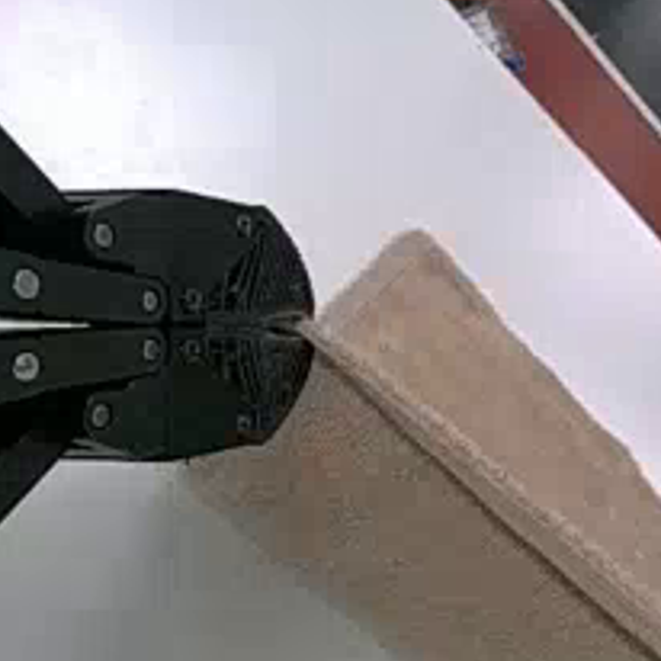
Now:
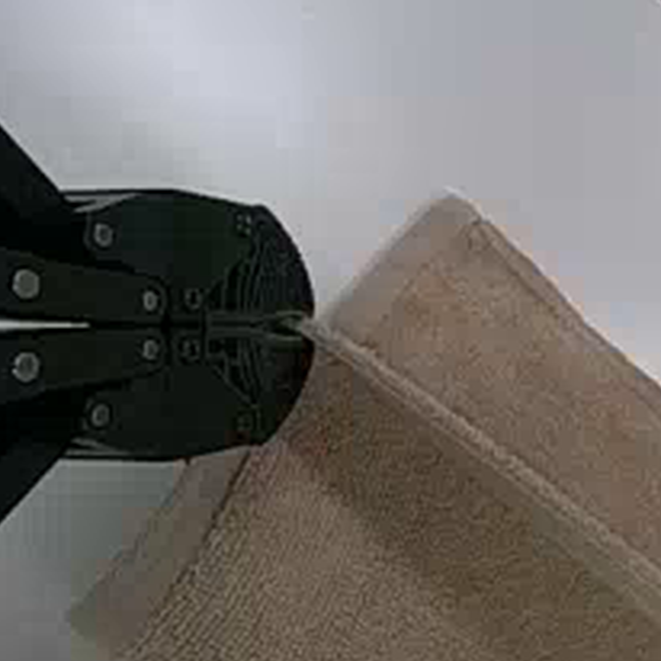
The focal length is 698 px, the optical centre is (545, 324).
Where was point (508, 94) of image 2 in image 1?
[460, 181]
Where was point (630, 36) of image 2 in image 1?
[540, 152]
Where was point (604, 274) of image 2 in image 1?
[526, 311]
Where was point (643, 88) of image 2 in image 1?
[549, 188]
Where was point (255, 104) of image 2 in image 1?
[300, 167]
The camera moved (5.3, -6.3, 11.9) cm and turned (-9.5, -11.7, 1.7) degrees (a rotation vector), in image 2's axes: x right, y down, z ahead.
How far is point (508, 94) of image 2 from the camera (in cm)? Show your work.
In image 1: (460, 181)
Lens distortion: small
Without the rotation = (460, 181) rotated by (9.5, 11.7, -1.7) degrees = (597, 56)
Parallax in x = 597 - 508 = 89 px
Pixels from centre = 597 - 545 = 52 px
Depth = (focal length * move right - pixels from centre * move ahead) / parallax = (698 * 5.3 - 52 * 11.9) / 89 = (3699.4 - 618.8) / 89 = 3080.6 / 89 = 34.6 cm
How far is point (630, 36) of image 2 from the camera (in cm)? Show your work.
In image 1: (540, 152)
Lens distortion: small
Without the rotation = (540, 152) rotated by (9.5, 11.7, -1.7) degrees = (681, 16)
Parallax in x = 681 - 630 = 51 px
Pixels from centre = 681 - 545 = 136 px
Depth = (focal length * move right - pixels from centre * move ahead) / parallax = (698 * 5.3 - 136 * 11.9) / 51 = (3699.4 - 1618.4) / 51 = 2081 / 51 = 40.8 cm
